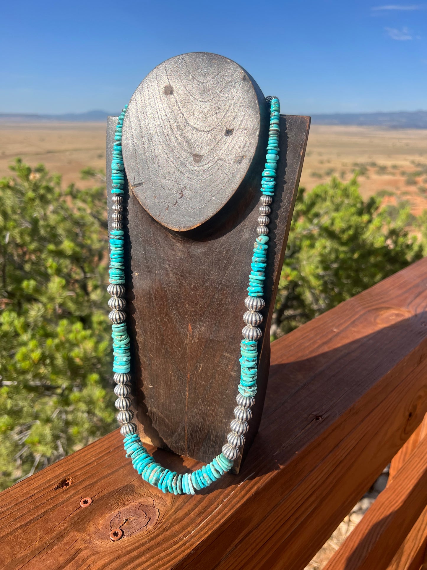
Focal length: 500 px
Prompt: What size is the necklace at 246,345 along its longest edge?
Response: 12.1 in

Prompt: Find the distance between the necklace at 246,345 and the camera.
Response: 14.3 in

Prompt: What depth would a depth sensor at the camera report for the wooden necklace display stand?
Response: 14.3 in

